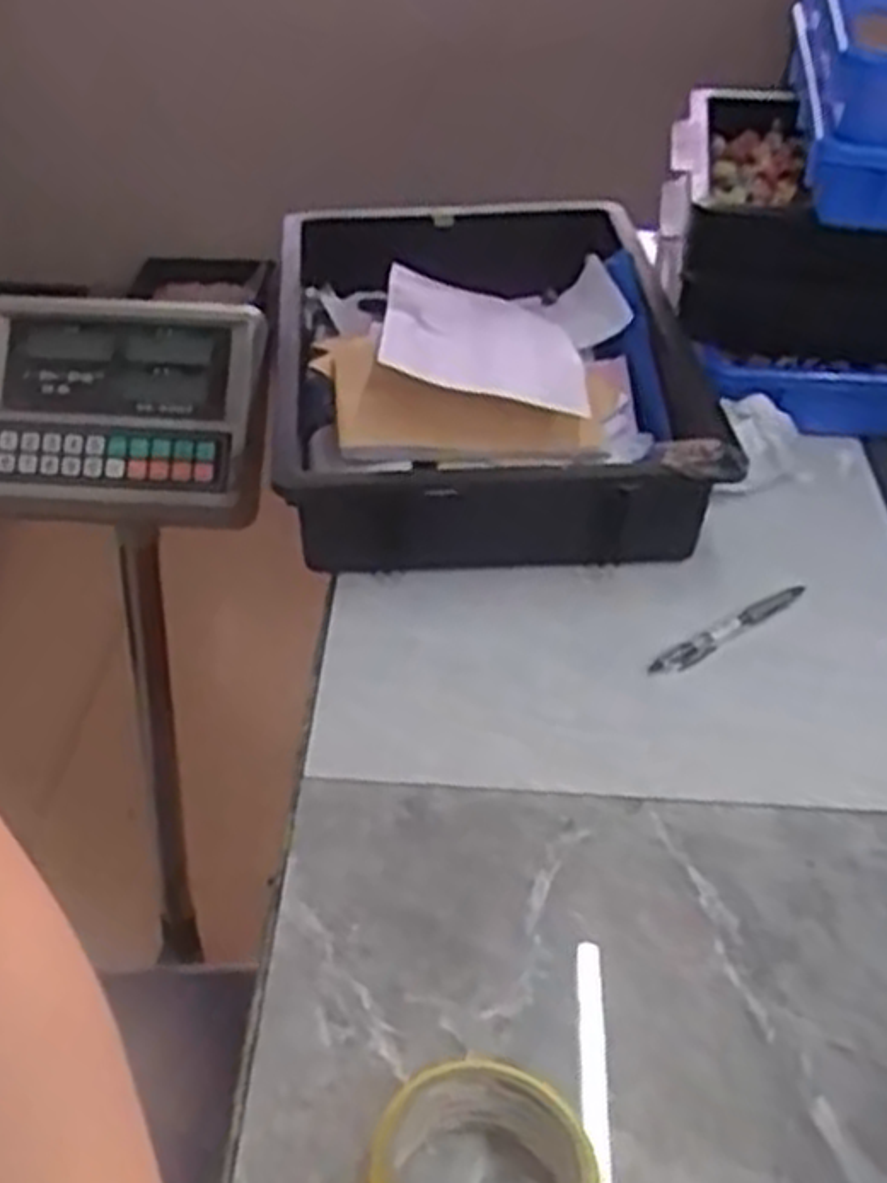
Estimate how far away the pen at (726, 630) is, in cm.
80.7
